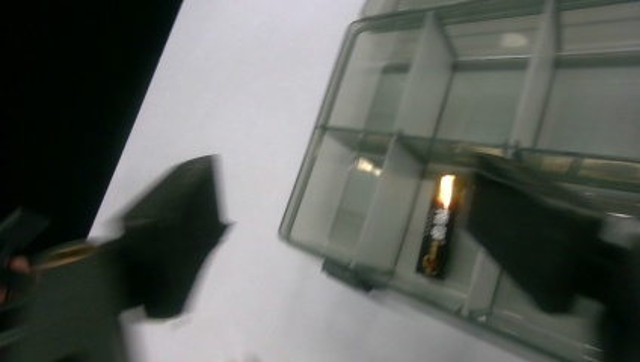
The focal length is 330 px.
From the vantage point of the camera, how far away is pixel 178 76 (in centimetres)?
40.6

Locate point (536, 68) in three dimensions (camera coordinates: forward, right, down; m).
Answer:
(0.125, 0.083, -0.043)

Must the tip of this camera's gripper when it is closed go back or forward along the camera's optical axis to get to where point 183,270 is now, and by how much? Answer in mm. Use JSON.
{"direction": "back", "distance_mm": 42}

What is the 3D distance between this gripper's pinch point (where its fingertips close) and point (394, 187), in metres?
0.053

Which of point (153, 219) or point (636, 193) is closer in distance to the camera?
point (153, 219)

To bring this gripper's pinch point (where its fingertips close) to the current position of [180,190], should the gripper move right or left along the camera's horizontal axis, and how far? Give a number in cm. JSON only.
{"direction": "left", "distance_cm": 4.0}

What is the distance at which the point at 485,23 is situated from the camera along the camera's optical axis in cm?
17.8

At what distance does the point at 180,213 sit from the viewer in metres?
0.069

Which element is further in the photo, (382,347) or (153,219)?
(382,347)

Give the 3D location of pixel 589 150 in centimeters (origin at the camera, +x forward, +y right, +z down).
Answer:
(13.8, 11.4, -1.3)

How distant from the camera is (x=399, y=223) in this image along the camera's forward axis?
168 millimetres

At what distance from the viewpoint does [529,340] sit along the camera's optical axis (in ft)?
0.426

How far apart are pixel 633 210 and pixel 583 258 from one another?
9.1 cm

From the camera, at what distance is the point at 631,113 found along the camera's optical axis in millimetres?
133

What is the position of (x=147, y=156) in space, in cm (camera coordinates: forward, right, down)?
(39.6, -20.9, -3.0)

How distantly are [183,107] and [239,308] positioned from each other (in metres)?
0.244

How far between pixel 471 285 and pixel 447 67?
119 millimetres

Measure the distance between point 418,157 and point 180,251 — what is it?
0.433 feet

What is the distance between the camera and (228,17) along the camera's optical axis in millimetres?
369

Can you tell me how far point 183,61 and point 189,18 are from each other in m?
0.072

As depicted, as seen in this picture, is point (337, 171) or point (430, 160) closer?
point (430, 160)

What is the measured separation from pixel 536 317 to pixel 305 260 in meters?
0.124

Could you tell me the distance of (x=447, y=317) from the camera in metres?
0.152

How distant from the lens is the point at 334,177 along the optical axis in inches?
8.38

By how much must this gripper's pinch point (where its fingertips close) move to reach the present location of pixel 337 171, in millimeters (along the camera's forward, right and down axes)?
(100, 3, -13)

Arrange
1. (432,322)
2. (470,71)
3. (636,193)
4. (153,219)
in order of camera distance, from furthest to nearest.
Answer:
(470,71) > (432,322) > (636,193) > (153,219)

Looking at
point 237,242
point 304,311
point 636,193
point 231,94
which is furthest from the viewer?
point 231,94
